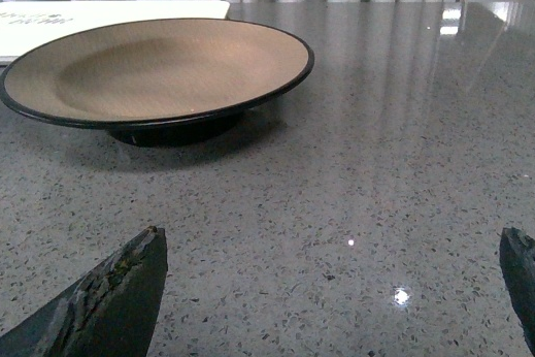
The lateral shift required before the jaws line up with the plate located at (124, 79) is 15.3 cm left.
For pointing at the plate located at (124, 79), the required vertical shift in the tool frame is down.
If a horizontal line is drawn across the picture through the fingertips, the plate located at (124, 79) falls above it.
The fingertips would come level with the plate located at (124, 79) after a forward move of 25.9 cm.
